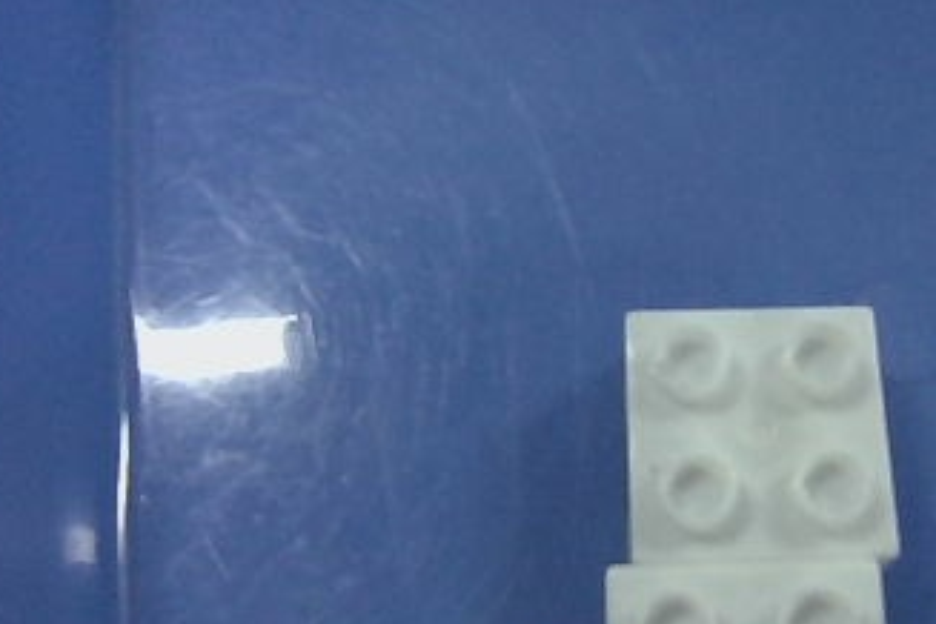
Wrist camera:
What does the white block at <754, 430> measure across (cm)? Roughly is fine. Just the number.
3
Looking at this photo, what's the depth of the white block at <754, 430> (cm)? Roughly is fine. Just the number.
16
